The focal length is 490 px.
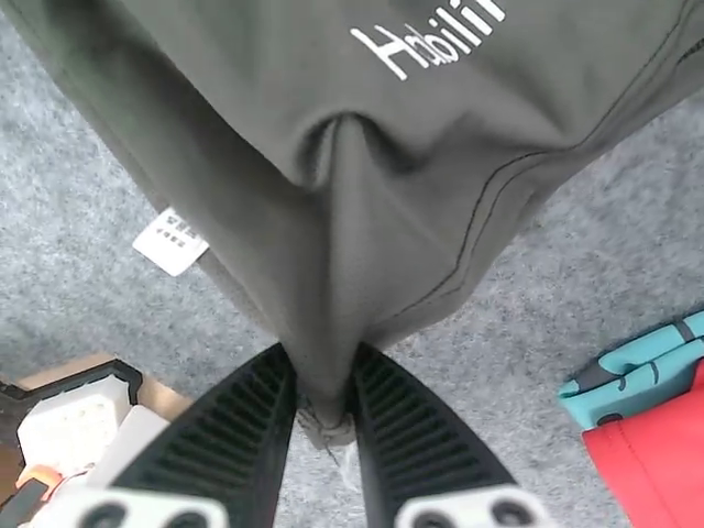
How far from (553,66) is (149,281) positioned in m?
0.184

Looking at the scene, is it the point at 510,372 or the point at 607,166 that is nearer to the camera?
the point at 607,166

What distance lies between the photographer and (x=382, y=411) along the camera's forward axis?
10.3cm

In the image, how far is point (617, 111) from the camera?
164 millimetres

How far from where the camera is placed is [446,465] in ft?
0.286

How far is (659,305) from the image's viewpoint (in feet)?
0.725

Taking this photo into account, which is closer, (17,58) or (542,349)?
(17,58)

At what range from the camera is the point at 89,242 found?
217 mm

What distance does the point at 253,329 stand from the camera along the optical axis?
0.768 ft

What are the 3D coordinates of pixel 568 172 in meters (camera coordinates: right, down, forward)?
(0.074, -0.033, 0.179)

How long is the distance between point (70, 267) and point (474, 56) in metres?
0.190

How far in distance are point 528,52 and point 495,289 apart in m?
0.101

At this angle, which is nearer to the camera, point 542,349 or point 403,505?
point 403,505

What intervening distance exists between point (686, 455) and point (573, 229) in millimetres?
101

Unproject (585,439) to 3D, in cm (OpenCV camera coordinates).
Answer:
(9.6, 7.5, 21.3)

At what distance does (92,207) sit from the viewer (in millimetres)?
209

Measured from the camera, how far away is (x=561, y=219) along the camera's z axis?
0.673 ft

